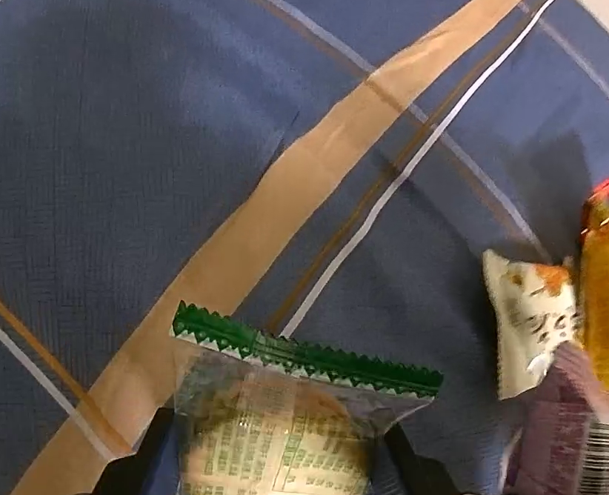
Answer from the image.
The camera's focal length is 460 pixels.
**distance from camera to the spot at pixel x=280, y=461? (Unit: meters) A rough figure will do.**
0.10

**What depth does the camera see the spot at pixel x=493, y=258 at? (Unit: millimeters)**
194

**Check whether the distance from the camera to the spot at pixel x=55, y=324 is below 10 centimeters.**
No.

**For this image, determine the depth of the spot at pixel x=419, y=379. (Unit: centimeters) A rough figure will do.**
10

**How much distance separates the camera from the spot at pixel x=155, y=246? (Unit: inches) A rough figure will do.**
6

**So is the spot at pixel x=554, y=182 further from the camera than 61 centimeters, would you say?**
No.

